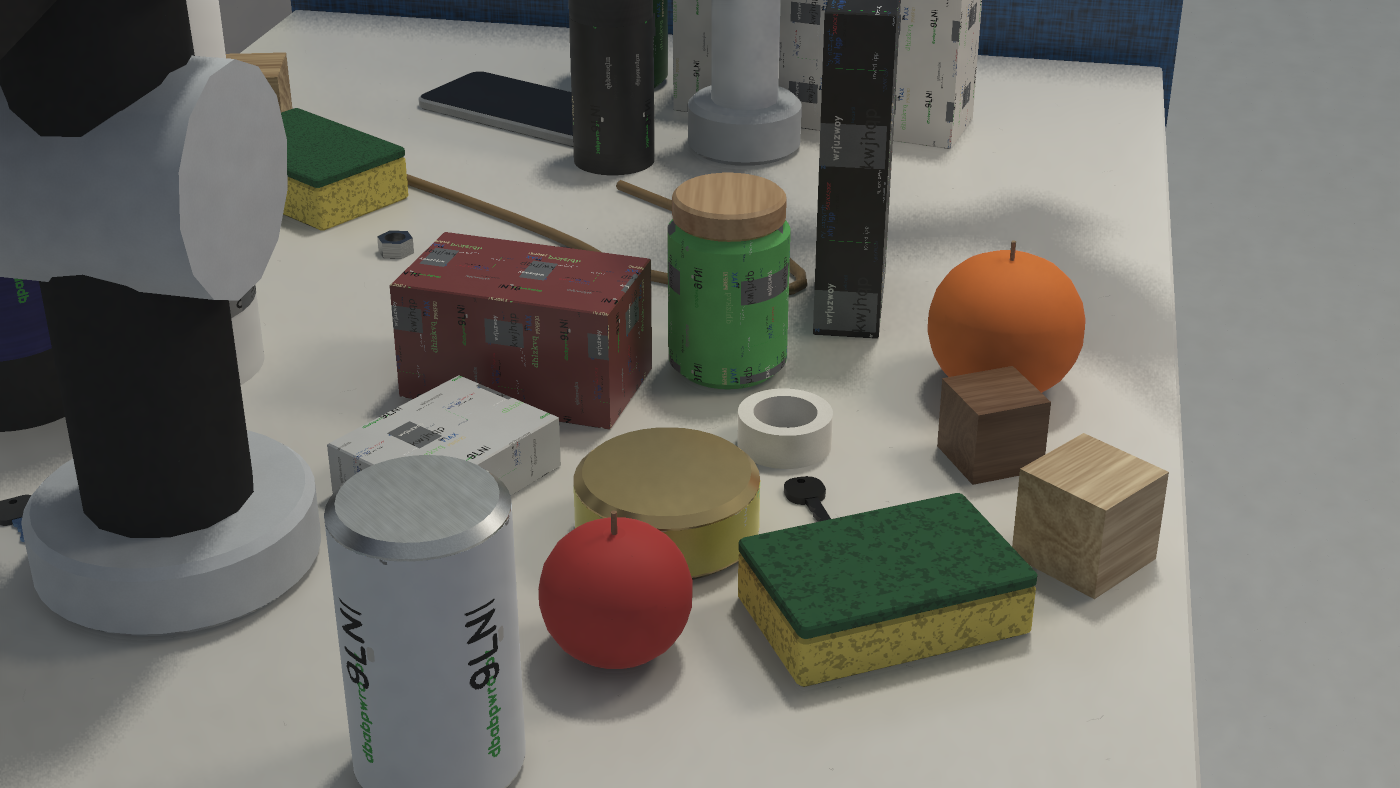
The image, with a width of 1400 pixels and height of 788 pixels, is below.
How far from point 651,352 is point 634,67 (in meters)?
0.285

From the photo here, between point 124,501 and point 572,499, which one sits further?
point 572,499

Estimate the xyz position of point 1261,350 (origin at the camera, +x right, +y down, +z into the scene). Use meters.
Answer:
(0.877, -0.068, 2.863)

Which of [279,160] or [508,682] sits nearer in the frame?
[508,682]

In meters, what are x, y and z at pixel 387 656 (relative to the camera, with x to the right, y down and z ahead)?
(-0.110, 0.092, 0.645)

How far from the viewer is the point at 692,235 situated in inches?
36.73

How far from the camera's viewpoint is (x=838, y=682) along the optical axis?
2.473 ft

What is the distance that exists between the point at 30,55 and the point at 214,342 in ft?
0.462

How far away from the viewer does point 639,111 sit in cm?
121.2

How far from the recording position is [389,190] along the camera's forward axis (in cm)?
117.6

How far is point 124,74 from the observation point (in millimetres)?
686

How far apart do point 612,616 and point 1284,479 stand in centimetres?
199.0

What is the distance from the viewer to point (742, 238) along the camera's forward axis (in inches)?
36.39

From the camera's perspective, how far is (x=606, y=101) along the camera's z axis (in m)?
1.201

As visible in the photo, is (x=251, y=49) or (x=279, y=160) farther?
(x=251, y=49)

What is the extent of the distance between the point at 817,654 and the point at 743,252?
25.6 centimetres

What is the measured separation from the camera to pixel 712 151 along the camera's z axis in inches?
48.84
